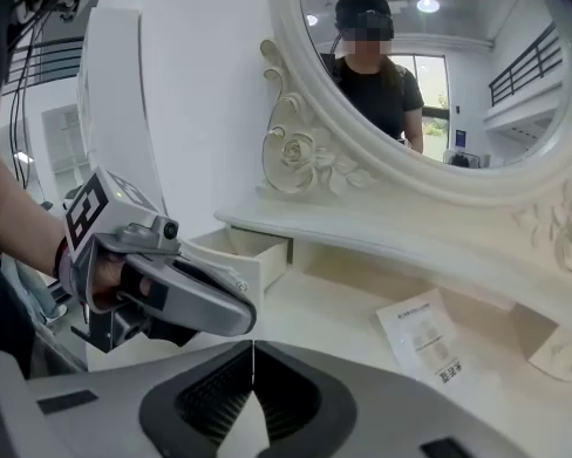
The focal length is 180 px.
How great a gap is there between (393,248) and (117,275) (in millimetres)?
262

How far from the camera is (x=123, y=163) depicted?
58.9 cm

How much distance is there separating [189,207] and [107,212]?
649mm

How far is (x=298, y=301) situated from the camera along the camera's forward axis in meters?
0.235

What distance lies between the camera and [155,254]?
0.406 feet

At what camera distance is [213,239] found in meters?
0.310

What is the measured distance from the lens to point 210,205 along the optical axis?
0.586 meters

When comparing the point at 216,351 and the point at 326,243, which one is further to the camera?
the point at 326,243

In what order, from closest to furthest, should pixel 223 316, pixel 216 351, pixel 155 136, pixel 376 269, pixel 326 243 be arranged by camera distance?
1. pixel 216 351
2. pixel 223 316
3. pixel 326 243
4. pixel 376 269
5. pixel 155 136

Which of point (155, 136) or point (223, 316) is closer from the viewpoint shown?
point (223, 316)

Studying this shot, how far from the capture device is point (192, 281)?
111 millimetres

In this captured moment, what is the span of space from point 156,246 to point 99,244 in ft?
0.169

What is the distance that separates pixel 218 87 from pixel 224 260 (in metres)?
0.481

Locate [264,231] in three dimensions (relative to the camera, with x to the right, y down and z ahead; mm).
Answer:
(-31, 3, 254)

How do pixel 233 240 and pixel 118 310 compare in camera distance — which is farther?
pixel 233 240

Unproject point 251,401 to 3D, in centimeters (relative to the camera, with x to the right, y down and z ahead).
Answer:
(-2.6, 15.8, 11.7)

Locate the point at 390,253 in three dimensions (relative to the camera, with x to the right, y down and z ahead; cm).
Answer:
(11.7, 2.5, 18.6)

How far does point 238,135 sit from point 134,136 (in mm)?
622

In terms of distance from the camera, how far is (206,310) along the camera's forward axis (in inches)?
3.94

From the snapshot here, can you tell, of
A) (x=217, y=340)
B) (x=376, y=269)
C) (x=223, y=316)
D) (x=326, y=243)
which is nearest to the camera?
(x=223, y=316)

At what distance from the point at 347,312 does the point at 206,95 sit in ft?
2.040

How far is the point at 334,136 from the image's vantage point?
0.280m

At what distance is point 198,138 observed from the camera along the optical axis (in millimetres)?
507
